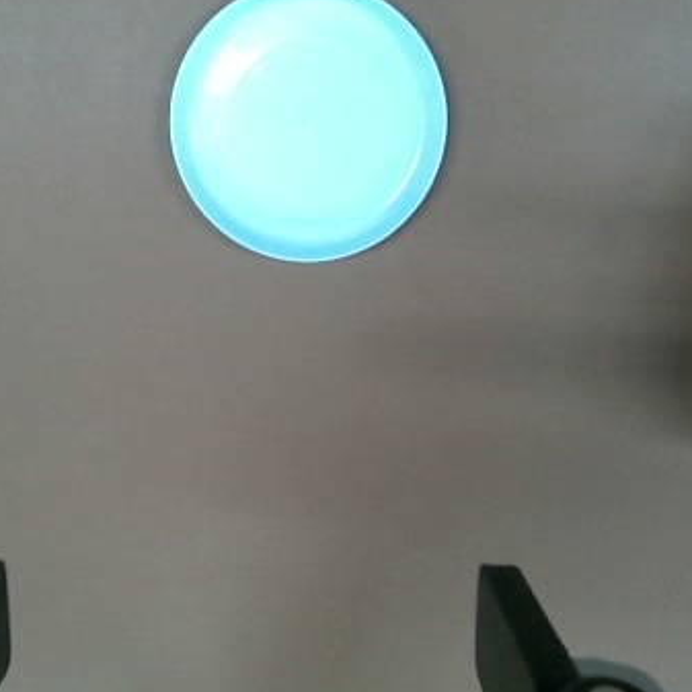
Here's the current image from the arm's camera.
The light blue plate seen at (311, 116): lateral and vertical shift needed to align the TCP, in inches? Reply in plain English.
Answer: 0.9 inches to the right and 6.3 inches up in the gripper frame.
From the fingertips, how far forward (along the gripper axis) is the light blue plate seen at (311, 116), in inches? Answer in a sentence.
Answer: It's 15.3 inches.
